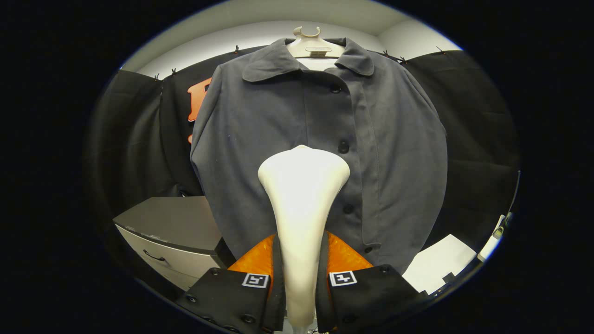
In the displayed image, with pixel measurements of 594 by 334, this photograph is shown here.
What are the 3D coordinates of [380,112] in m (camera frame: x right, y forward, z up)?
(0.128, 0.202, 0.112)

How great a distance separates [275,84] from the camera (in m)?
0.183

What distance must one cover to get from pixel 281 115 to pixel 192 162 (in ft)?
0.455

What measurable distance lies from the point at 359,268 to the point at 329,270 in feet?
0.062

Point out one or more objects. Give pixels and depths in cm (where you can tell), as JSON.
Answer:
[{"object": "grey coat", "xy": [278, 118], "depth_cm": 19.4}, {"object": "pale hanger", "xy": [308, 44]}, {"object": "grey drawer cabinet", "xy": [176, 232]}, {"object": "garment steamer", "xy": [302, 195], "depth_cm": 13.1}, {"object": "white box", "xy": [438, 265]}]

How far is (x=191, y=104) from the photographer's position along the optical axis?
0.731m

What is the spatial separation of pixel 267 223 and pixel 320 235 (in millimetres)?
117

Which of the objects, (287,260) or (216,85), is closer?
(287,260)

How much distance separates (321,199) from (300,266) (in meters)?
0.069

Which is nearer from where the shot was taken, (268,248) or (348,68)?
(268,248)

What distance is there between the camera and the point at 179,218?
310 millimetres

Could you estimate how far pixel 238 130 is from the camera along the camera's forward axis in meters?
0.193

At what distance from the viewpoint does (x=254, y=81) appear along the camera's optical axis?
0.180 metres

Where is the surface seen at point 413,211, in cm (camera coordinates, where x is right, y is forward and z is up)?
(21.0, 21.8, -8.3)

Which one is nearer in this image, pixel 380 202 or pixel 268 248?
pixel 268 248

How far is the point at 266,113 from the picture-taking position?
192 millimetres

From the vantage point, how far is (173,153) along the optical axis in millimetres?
812

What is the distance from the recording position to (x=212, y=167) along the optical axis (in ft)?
0.576
